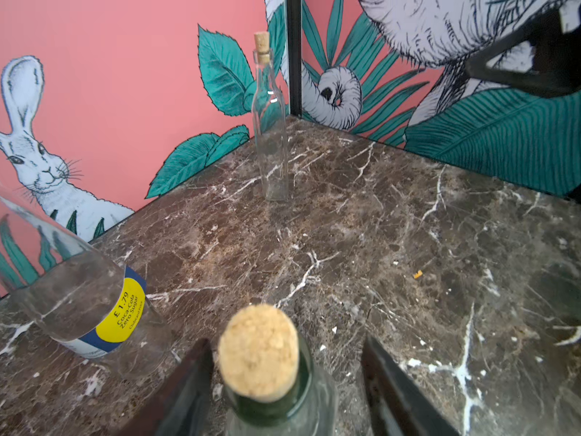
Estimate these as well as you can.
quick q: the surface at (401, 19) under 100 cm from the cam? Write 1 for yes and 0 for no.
1
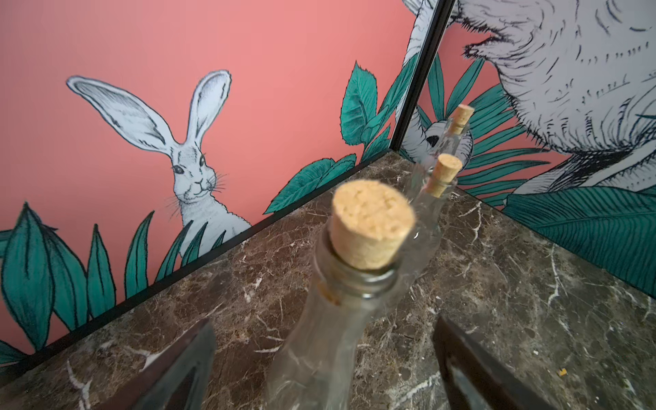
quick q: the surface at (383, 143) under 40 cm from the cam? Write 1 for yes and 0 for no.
0
